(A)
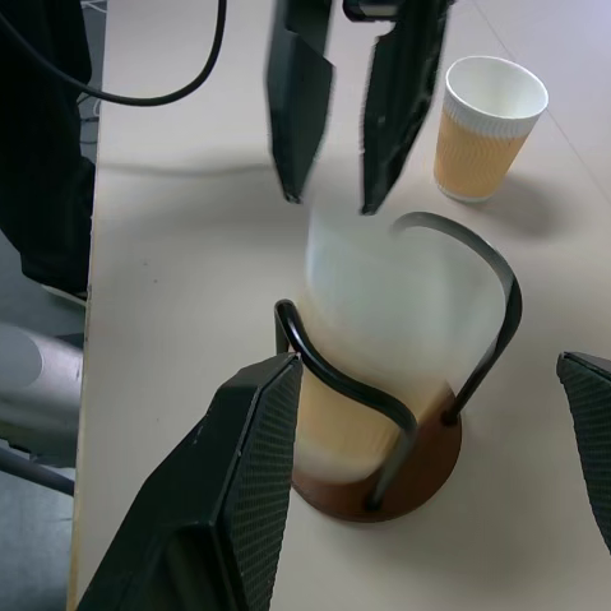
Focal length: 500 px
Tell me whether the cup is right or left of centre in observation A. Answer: right
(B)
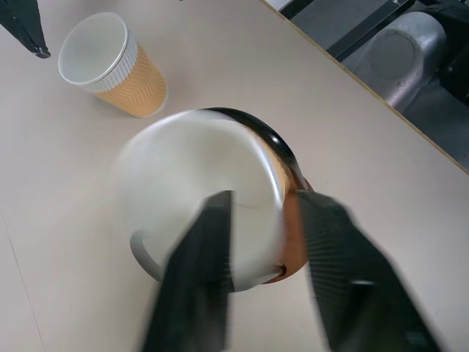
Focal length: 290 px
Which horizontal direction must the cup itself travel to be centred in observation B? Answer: right
